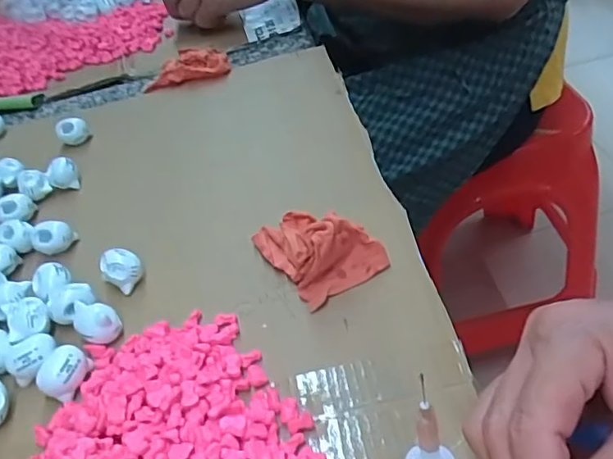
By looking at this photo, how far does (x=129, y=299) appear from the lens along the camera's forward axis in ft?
1.103

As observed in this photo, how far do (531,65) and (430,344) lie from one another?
47.8 centimetres

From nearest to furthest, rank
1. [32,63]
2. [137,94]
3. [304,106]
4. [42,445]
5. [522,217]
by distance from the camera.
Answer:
[42,445], [304,106], [137,94], [32,63], [522,217]

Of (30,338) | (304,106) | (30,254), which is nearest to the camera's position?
(30,338)

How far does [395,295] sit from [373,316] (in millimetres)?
18

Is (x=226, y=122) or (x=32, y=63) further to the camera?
(x=32, y=63)

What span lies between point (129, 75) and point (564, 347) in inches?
19.17

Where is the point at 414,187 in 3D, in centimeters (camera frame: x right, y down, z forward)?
(13.0, -5.1, 69.4)

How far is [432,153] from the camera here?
2.166 feet

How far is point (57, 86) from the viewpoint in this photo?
1.842 ft

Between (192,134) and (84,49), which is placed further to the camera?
(84,49)

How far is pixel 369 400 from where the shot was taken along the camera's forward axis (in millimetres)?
266

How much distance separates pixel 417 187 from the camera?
69.6 cm

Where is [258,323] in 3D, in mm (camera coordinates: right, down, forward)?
(-25, 50, 307)

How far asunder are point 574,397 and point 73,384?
227mm

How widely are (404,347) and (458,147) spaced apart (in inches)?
16.69

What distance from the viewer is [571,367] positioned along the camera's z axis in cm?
18.9

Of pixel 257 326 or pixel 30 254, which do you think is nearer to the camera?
pixel 257 326

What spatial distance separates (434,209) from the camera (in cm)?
74.5

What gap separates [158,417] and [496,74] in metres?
0.529

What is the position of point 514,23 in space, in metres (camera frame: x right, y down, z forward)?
(0.222, -0.220, 0.612)

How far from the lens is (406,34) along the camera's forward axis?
612mm

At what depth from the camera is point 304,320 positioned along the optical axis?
0.998ft
